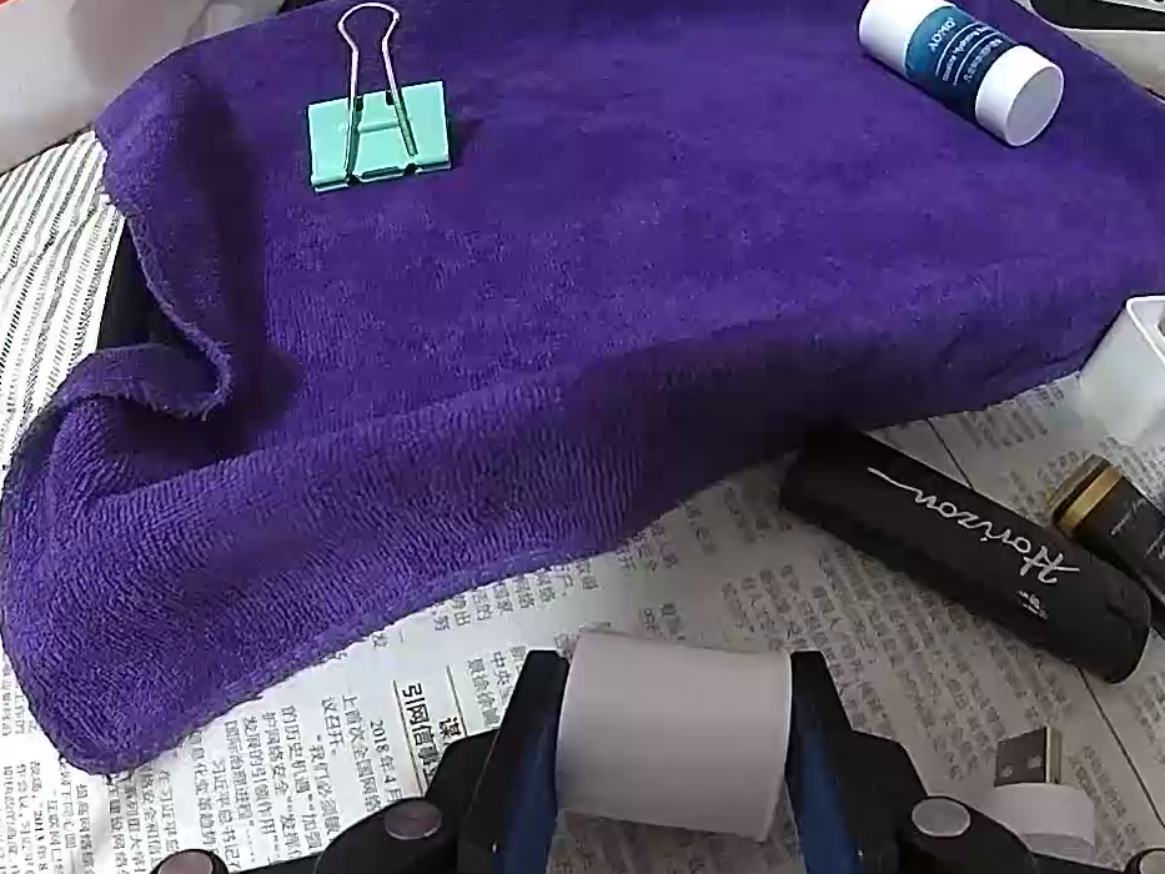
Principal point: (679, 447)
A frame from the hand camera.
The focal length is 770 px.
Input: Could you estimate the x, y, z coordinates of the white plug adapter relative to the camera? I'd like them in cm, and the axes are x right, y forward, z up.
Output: (11.2, 15.3, 2.7)
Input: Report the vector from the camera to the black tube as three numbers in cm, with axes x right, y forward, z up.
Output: (5.4, 13.6, -1.4)
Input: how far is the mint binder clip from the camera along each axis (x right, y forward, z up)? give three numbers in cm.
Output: (-8.3, 19.4, 9.7)
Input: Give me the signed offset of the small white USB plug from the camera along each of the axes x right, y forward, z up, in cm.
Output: (5.8, 10.4, -4.9)
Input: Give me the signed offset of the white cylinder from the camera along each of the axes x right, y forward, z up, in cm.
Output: (0.0, 9.8, -3.4)
